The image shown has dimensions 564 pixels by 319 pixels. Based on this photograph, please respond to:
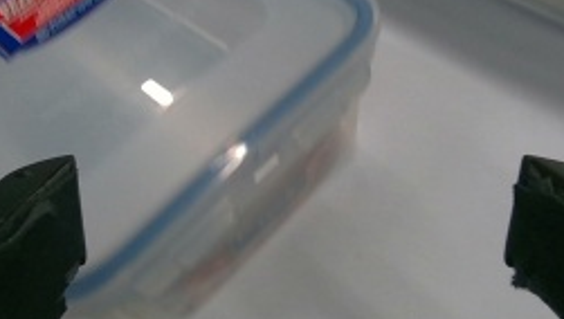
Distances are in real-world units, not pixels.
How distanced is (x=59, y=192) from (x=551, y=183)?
8.2cm

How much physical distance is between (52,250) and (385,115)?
152 millimetres

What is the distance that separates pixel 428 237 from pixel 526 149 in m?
0.053

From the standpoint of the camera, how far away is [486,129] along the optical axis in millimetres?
193

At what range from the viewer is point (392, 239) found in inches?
6.86

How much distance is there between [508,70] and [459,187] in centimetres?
6.1

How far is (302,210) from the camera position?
0.184 metres

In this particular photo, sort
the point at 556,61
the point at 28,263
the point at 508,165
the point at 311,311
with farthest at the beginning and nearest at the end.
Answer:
1. the point at 556,61
2. the point at 508,165
3. the point at 311,311
4. the point at 28,263

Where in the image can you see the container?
(104,50)

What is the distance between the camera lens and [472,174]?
184mm

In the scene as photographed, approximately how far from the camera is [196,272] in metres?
0.175

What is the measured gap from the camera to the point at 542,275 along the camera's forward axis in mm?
89

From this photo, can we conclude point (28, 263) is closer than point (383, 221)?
Yes

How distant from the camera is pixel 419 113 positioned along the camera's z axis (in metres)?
0.201

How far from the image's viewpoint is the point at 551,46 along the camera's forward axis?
8.29 inches

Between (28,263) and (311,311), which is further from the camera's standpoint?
(311,311)

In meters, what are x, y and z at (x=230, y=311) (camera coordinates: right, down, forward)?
(-0.018, 0.052, 0.167)

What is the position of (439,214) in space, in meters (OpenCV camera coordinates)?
(0.055, 0.020, 0.177)
